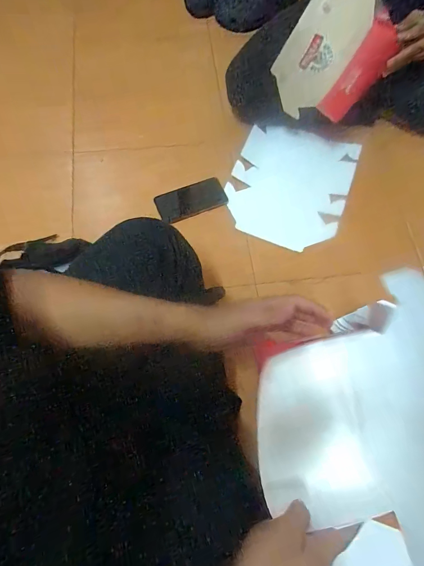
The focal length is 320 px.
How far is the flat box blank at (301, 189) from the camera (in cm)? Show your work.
Edges: (307, 132), (273, 244)
Actual span across the view ≈ 29.1 cm
Span in the image = √((307 - 273)² + (244 - 132)²) = 117 px
Distance from the camera = focal length · actual span / span in the image = 320 · 29.1 / 117 = 79.6 cm
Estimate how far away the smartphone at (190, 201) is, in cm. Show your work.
Edges: (157, 212), (223, 189)
Actual span across the view ≈ 16.9 cm
Span in the image = √((223 - 157)² + (212 - 189)²) = 70 px
Distance from the camera = focal length · actual span / span in the image = 320 · 16.9 / 70 = 77.3 cm
